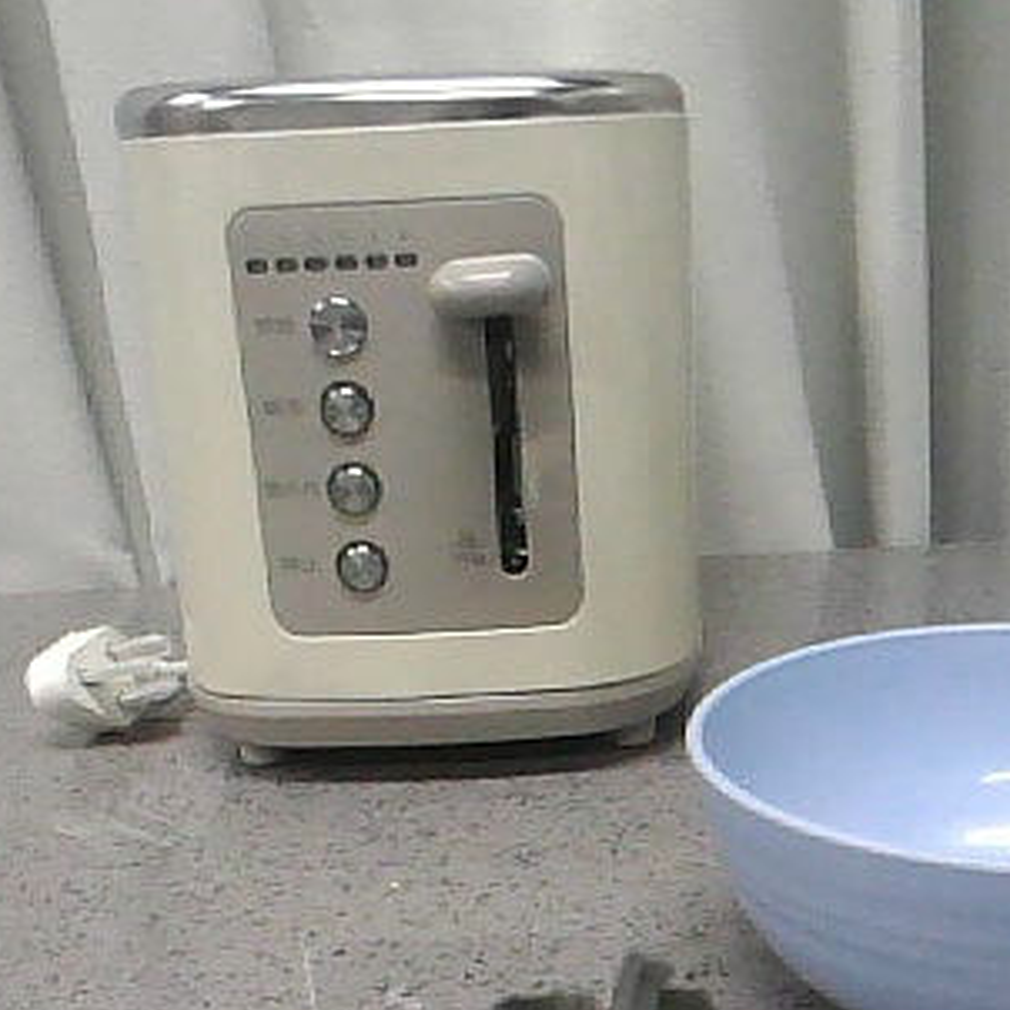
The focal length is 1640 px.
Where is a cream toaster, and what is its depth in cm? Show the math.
Pixel: (413, 396)
Opposite edges: (401, 81), (423, 742)
Span in the image = √((423 - 401)² + (742 - 81)²) = 661 px
Actual span ≈ 16.8 cm
Depth = focal length × actual span / span in the image = 1640 × 16.8 / 661 = 41.7 cm
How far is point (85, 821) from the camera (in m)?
0.443
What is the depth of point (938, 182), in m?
0.673
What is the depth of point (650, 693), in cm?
45.6
